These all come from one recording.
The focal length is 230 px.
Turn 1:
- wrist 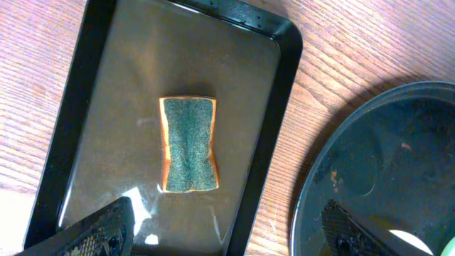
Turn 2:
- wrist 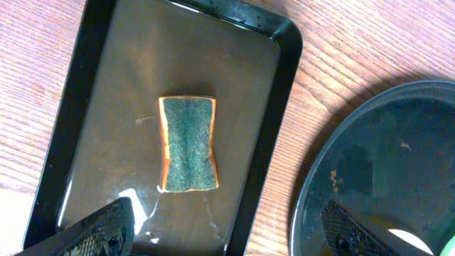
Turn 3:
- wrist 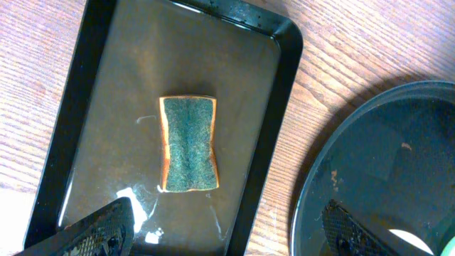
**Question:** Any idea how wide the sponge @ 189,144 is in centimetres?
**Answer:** 5.0 cm.

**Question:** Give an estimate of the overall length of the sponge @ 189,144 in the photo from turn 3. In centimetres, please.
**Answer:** 9.4 cm.

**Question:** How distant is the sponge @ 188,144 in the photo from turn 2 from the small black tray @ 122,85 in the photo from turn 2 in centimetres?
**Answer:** 8.7 cm.

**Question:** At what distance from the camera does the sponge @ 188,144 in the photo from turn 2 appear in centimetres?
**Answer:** 22.3 cm.

